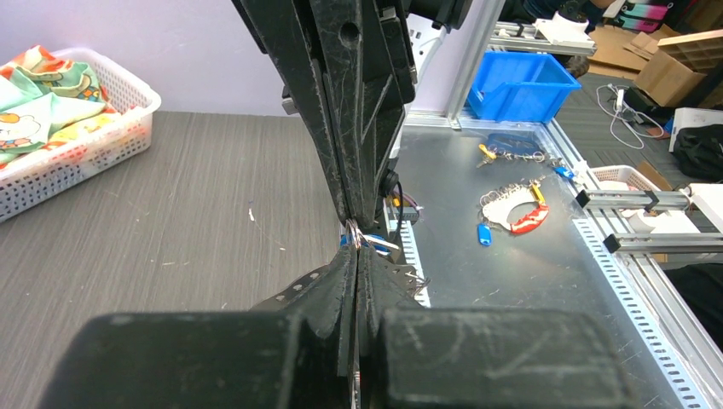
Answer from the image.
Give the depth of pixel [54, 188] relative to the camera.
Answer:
58.6 cm, roughly.
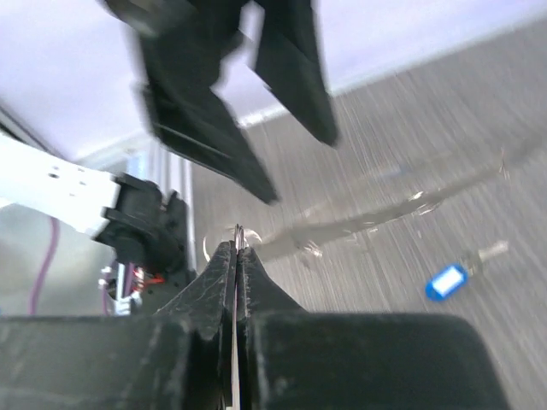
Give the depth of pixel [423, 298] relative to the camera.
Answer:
40.2 cm, roughly.
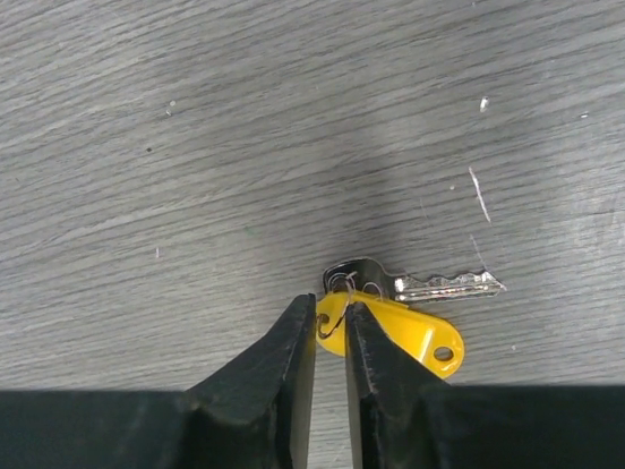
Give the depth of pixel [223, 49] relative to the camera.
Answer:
14.7 cm, roughly.
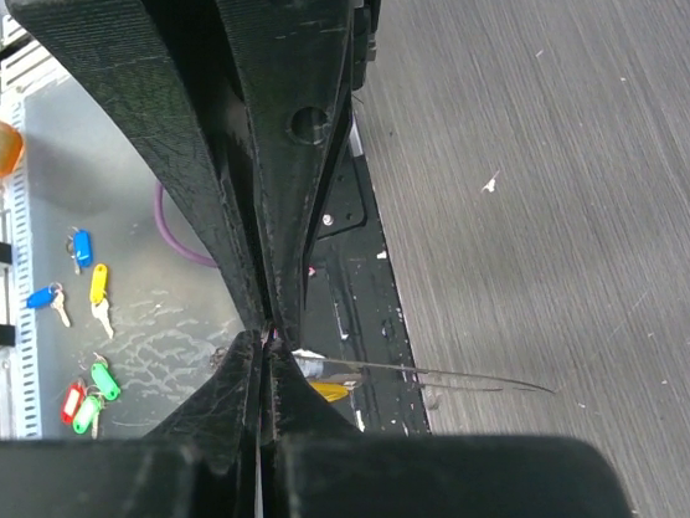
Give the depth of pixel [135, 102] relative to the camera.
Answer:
10.1 cm, roughly.
